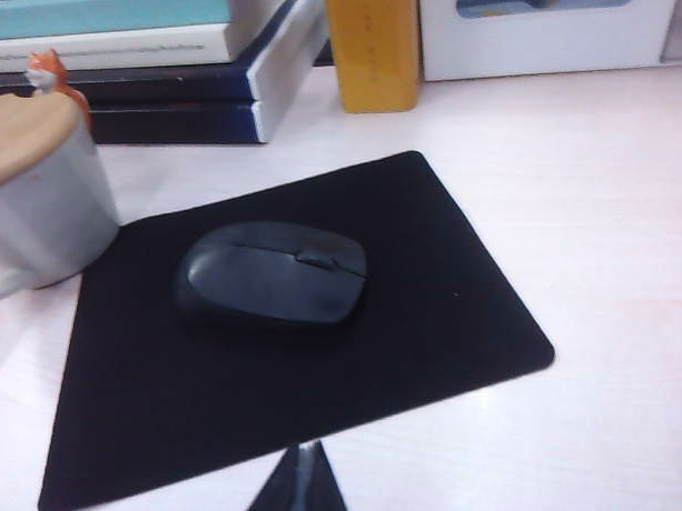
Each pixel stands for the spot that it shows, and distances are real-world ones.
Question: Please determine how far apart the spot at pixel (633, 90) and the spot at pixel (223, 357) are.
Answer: It comes to 33.7 centimetres.

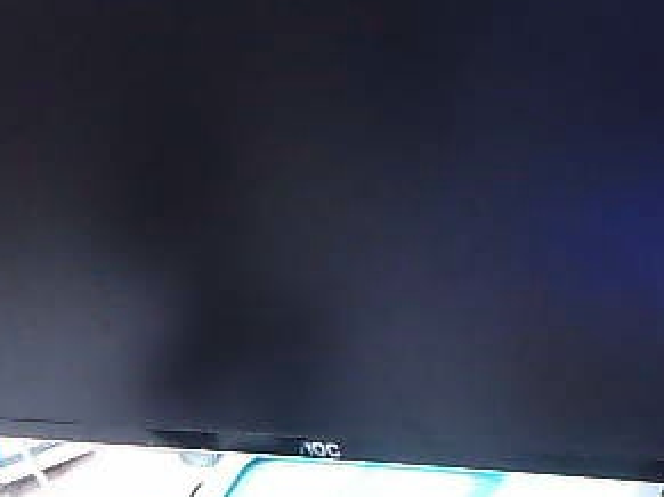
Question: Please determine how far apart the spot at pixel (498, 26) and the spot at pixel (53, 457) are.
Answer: It comes to 69.2 centimetres.

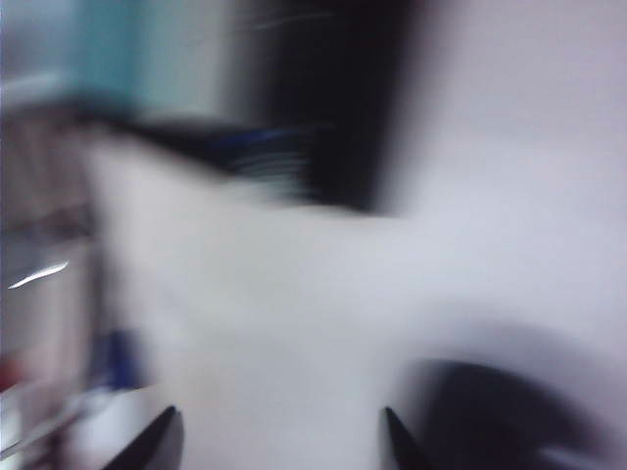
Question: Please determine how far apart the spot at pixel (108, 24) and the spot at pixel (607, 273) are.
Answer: It comes to 16.0 centimetres.

